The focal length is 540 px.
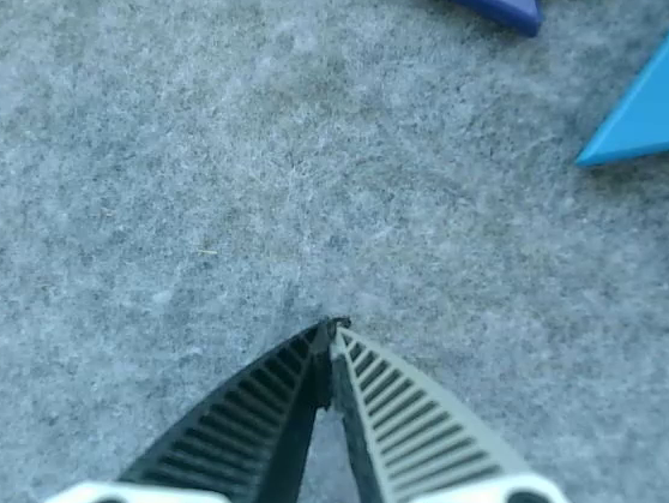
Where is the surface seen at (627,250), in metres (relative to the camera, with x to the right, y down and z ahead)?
(0.066, 0.000, 0.122)

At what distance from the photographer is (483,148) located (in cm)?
13.2

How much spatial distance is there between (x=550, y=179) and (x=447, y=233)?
0.027m

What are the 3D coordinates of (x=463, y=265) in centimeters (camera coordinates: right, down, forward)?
(3.1, 0.3, 13.1)

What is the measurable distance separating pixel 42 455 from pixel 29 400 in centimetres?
1.6

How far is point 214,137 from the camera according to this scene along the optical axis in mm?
151

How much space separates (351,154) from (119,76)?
75mm

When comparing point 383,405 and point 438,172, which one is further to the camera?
point 438,172

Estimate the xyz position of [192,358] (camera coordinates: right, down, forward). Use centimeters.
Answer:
(-3.8, 2.9, 14.7)

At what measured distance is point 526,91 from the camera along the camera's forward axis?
0.130 meters

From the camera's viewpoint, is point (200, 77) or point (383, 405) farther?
point (200, 77)

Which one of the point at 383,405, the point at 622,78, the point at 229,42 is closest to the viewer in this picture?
the point at 383,405

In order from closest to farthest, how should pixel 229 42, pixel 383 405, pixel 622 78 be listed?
pixel 383 405 → pixel 622 78 → pixel 229 42

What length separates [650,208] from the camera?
0.398 ft

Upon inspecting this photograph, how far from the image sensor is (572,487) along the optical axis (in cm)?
12.0

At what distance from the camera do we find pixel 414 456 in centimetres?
8.5

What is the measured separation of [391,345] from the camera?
0.133 meters

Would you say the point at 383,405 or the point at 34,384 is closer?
the point at 383,405

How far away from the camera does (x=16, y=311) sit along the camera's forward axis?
16.2cm

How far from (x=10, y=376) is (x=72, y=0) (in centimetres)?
11.4

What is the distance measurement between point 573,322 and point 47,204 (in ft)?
0.487

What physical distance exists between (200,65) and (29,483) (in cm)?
12.8

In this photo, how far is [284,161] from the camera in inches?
5.71
